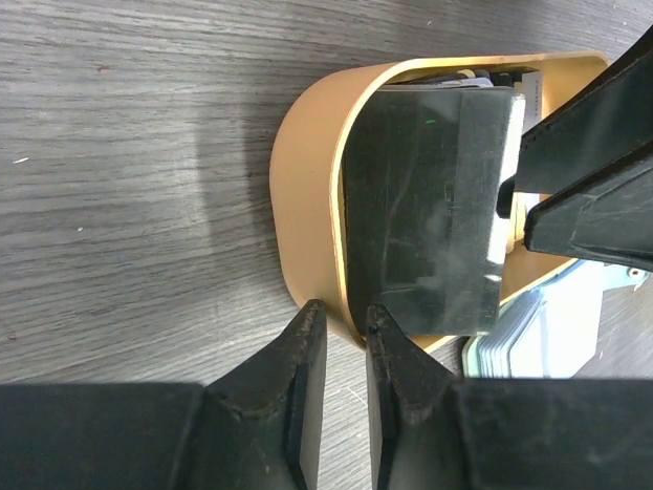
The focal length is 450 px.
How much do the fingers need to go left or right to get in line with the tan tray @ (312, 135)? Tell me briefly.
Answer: 0.8 centimeters to the left, more or less.
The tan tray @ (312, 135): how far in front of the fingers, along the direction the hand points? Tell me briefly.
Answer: Around 2.8 centimeters to go.
